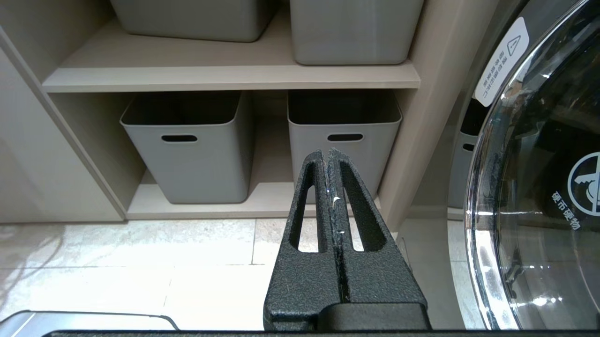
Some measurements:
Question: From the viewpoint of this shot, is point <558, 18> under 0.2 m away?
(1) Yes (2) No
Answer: (2)

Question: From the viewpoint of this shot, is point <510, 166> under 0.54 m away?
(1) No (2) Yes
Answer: (2)

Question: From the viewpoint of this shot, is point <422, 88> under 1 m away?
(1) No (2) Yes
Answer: (2)

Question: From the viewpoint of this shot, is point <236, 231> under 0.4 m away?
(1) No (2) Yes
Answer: (1)

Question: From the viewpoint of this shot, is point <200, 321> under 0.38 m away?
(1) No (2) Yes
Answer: (1)

